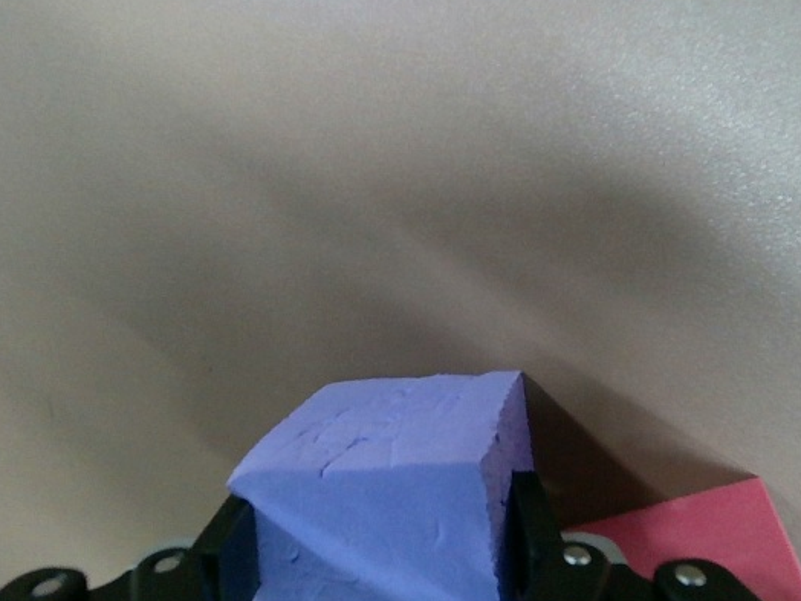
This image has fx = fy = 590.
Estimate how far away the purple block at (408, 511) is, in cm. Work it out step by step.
True span ≈ 5.4 cm
Edges: (258, 521), (505, 506)
Span in the image = √((505 - 258)² + (521 - 506)²) = 247 px
Distance = focal length × true span / span in the image = 590 × 5.4 / 247 = 12.9 cm
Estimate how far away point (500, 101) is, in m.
0.157
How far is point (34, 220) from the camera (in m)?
0.216
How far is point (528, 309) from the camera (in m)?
0.165
